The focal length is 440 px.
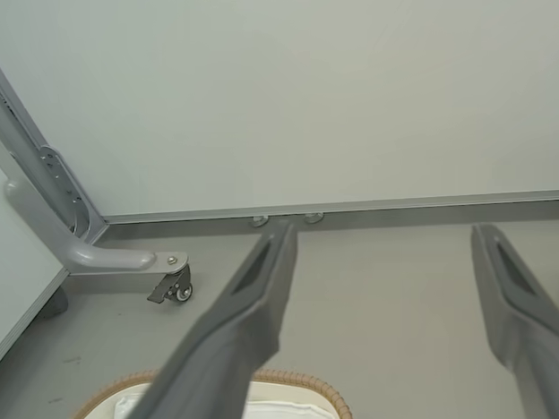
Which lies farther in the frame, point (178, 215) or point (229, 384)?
point (178, 215)

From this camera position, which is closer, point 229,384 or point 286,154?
point 229,384

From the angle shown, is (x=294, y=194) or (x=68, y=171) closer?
(x=294, y=194)

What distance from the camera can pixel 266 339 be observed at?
0.090m

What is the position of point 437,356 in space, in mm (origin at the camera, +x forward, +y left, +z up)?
(573, -214, -202)

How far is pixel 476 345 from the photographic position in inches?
22.24

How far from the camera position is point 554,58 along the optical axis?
0.520 m

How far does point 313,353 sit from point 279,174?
0.979 feet

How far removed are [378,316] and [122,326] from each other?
435 mm

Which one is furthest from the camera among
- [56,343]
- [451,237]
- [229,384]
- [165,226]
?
[165,226]

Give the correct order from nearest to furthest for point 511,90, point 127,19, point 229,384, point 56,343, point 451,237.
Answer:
point 229,384, point 511,90, point 127,19, point 451,237, point 56,343

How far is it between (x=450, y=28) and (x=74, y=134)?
2.099 ft

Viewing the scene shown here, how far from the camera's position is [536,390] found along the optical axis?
0.213ft

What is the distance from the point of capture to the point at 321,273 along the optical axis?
0.758 metres

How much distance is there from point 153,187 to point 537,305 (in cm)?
82.7

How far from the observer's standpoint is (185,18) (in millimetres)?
631

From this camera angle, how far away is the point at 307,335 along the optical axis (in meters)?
0.668

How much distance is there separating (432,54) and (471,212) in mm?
331

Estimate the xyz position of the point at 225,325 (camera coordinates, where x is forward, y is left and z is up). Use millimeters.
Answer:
(83, 9, -21)

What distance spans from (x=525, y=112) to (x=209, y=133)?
1.621 feet

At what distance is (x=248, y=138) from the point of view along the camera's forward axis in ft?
2.403

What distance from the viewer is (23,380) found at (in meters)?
0.773

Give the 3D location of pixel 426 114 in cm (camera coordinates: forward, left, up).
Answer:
(62.0, -21.7, 14.2)
